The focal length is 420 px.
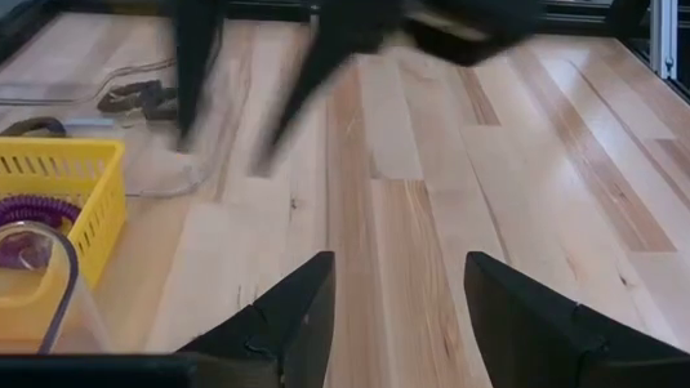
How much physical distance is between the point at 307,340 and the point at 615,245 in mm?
305

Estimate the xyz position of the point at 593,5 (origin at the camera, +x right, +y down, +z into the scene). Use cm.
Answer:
(35.2, -26.7, 57.2)

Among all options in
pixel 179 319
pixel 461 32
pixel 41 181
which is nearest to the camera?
pixel 461 32

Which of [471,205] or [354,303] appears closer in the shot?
[354,303]

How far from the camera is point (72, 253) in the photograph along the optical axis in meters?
0.146

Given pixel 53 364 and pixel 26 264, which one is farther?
pixel 26 264

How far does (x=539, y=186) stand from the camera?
0.339 meters

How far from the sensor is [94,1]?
53.8 centimetres

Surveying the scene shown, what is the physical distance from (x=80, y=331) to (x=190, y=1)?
0.635 ft

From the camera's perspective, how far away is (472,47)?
149 millimetres

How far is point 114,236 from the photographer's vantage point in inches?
10.91

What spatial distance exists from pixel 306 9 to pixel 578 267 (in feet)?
1.453

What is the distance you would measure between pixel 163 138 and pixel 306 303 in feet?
1.082

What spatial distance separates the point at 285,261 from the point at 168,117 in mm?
192

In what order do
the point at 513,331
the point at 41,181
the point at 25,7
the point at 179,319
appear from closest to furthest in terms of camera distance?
the point at 513,331 → the point at 179,319 → the point at 41,181 → the point at 25,7

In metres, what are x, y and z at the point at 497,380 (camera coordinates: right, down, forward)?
(0.032, 0.039, 0.085)

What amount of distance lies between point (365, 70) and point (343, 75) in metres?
0.029

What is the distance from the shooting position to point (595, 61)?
1.677 ft

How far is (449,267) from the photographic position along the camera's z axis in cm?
27.8

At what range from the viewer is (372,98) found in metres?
0.424

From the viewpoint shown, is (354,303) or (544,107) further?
(544,107)

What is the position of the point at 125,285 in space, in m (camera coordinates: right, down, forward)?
(-0.134, 0.056, 0.261)

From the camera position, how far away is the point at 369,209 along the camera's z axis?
0.314 m
